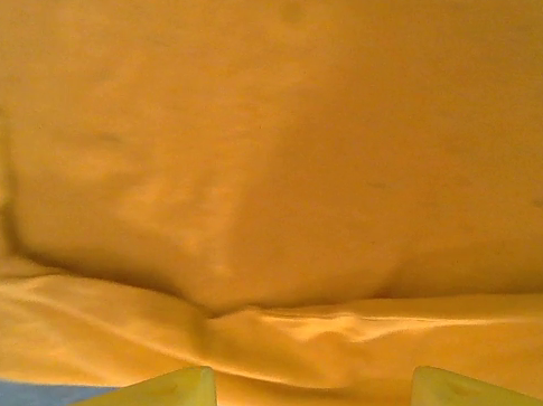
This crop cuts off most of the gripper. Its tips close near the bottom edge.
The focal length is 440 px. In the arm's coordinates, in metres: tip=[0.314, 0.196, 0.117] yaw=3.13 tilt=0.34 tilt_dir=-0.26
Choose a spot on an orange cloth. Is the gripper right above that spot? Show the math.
Orange cloth: pixel (423, 140)
Going straight down, the gripper lands at: (390, 227)
Gap right in the image ≈ 0.011 m
Gap up in the image ≈ 0.037 m
Image right, in the arm's axes = (cos(yaw), sin(yaw)) = (cos(3.13), sin(3.13)) = (-1.000, 0.012)
Image up, in the arm's axes = (-sin(yaw), cos(yaw)) = (-0.012, -1.000)
Move = gap right · image right + gap up · image up = 0.011 · (-1.000, 0.012) + 0.037 · (-0.012, -1.000) = (-0.011, -0.037) m
Goal = tip + move = (0.314, 0.196) + (-0.011, -0.037) = (0.303, 0.159) m
Distance to move = √((-0.011)² + (-0.037)²) = 0.039 m
Lined up (within 0.02 m)? 0.039 ≥ 0.02, so no
